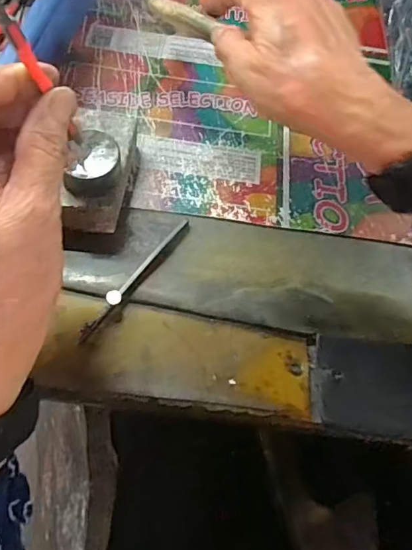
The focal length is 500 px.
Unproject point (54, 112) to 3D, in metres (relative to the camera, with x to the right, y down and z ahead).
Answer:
(-0.064, -0.069, 0.197)

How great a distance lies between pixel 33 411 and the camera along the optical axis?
0.800 ft

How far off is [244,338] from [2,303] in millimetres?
160

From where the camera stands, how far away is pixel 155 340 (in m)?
0.302

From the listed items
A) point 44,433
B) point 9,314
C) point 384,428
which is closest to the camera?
point 9,314

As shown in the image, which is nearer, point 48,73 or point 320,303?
point 48,73

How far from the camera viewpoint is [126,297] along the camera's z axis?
1.003ft

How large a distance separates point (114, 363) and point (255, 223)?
12.9 centimetres

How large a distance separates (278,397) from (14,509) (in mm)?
144

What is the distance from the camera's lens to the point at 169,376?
294mm

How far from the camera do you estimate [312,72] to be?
0.228 metres

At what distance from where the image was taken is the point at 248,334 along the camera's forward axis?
12.26 inches

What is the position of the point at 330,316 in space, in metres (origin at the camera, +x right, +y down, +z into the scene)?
(0.073, 0.021, 0.320)

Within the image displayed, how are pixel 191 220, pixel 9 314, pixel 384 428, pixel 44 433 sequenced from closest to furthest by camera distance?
1. pixel 9 314
2. pixel 384 428
3. pixel 191 220
4. pixel 44 433

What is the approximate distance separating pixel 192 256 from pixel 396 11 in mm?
273

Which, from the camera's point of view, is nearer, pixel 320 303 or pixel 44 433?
pixel 320 303

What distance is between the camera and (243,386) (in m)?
0.302

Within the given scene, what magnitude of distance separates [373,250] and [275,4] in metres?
0.181

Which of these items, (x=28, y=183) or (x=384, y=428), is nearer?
(x=28, y=183)

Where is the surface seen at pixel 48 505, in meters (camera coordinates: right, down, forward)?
(-0.152, 0.211, 0.520)

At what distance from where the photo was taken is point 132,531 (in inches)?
16.84

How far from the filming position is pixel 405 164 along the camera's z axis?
229 mm

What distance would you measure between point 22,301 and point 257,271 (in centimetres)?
17.0
